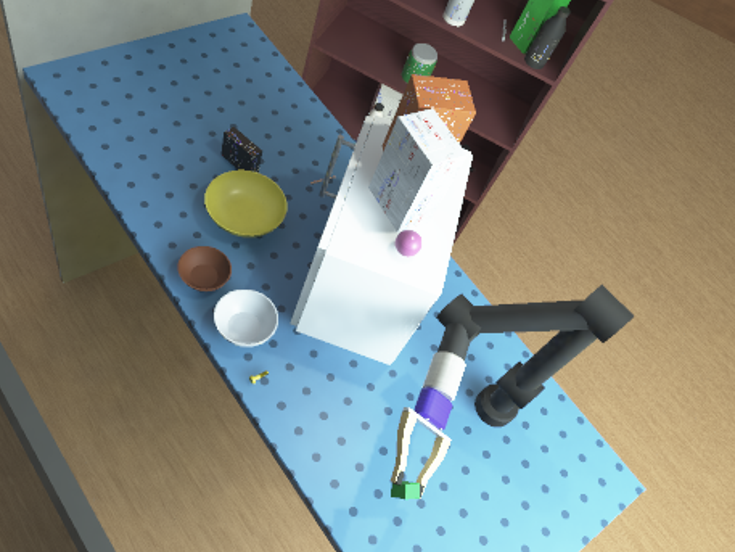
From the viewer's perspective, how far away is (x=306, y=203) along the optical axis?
1395mm

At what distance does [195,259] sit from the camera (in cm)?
123.8

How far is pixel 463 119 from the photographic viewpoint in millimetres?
1055

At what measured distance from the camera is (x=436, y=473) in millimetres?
1150

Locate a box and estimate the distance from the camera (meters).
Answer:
(415, 169), 0.993 meters

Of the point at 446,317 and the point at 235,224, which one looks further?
the point at 235,224

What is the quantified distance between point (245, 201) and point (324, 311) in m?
0.34

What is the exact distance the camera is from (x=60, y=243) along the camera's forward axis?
6.228ft

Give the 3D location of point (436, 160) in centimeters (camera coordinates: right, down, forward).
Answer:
(9.7, -16.3, 96.4)

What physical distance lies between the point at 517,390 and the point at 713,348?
6.114 ft

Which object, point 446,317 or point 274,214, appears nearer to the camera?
point 446,317

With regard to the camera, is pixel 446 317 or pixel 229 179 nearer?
pixel 446 317

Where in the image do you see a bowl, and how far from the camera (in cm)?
(205, 267), 124.2 cm

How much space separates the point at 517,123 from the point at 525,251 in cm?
61.9

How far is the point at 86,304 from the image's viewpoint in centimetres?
203.8

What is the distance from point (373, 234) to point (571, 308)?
319 mm

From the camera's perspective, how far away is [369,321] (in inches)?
44.95

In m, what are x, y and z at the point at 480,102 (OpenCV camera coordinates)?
(0.360, -0.556, 2.205)

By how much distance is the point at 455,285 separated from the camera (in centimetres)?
138.5
